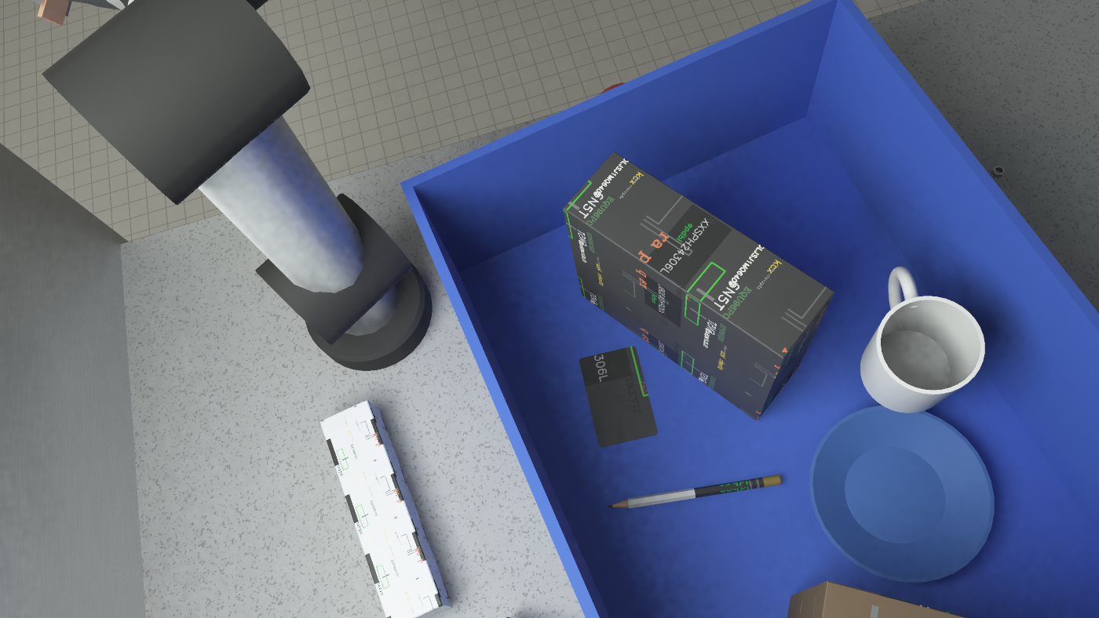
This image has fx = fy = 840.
(1) Determine whether the pencil at (699, 492) is positioned at a distance of less than 1.5 meters from the camera.
Solution: Yes.
(2) Camera distance of the surface at (37, 112)? No need to be exact.
Solution: Approx. 1.99 meters.
(3) I'd like the distance from the camera to the surface at (676, 194). No need to be exact.
Solution: Approx. 0.63 meters.
(4) Give me the range from the camera to the surface at (672, 332). No need to be exact.
Solution: Approx. 0.70 meters.
(5) How far away from the viewer does the box at (385, 514) sit? No need to be exact.
Solution: Approx. 0.71 meters.
